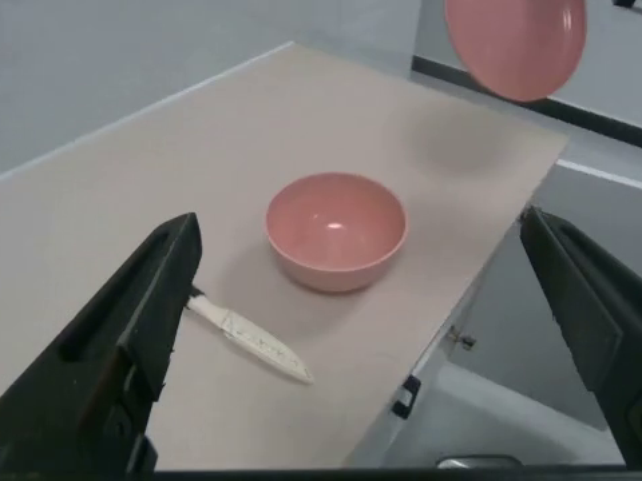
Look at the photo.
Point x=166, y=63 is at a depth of 732 millimetres.
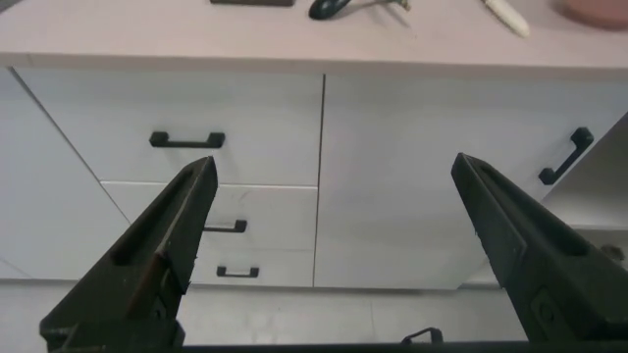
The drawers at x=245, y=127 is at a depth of 427 millimetres.
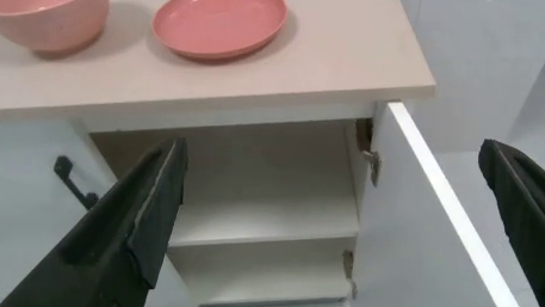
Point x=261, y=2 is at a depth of 546 millimetres.
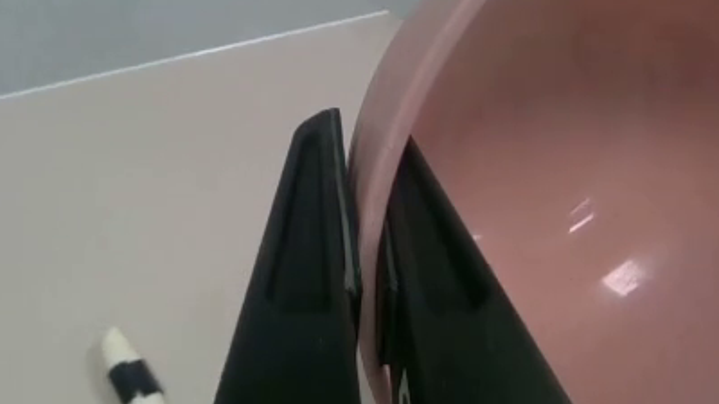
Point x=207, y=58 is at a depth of 701 millimetres.
